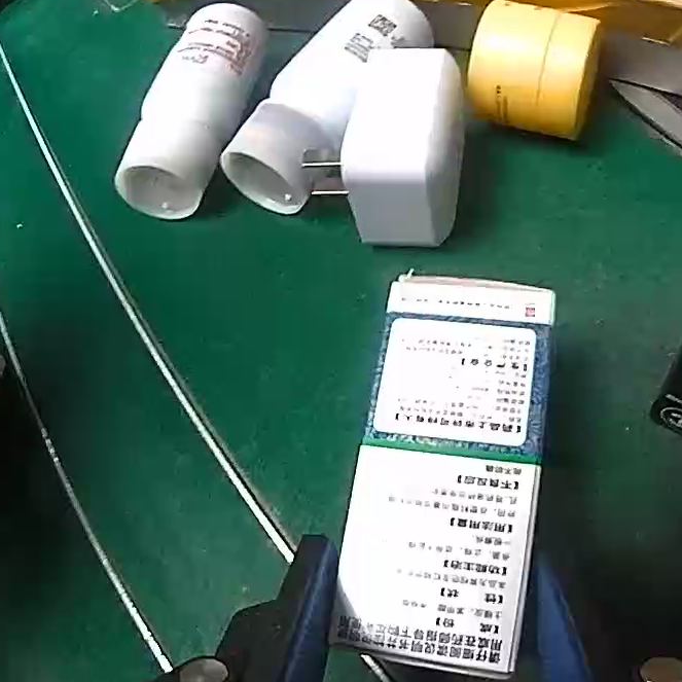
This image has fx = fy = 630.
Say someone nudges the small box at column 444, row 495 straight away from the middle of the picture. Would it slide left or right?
right

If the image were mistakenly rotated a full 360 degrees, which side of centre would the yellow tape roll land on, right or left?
right

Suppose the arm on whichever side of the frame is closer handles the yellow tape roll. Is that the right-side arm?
yes

